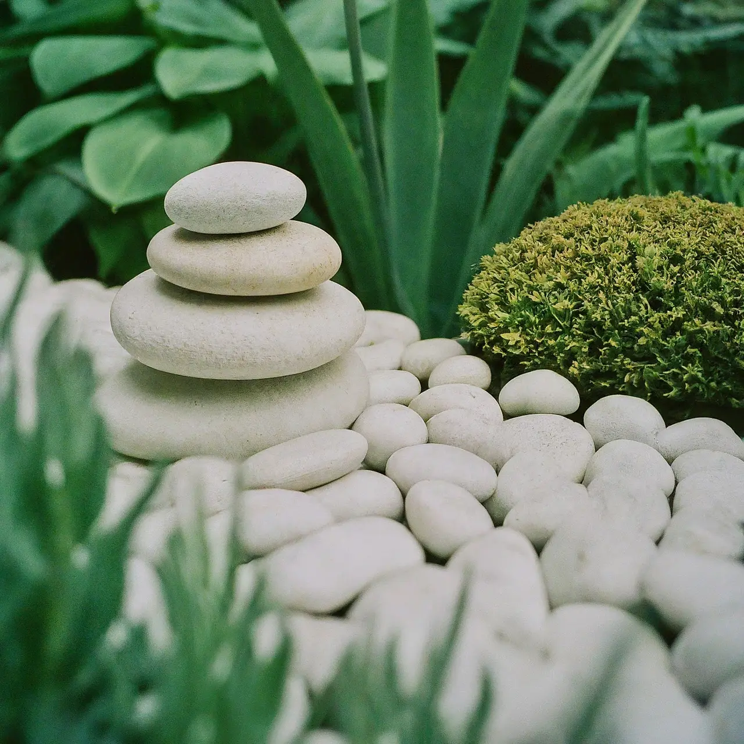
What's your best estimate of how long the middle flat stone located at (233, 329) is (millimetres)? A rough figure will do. 148 mm
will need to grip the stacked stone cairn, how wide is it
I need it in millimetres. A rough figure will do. 176 mm
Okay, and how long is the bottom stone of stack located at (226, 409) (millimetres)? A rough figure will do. 158 mm
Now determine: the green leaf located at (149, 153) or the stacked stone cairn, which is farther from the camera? the green leaf
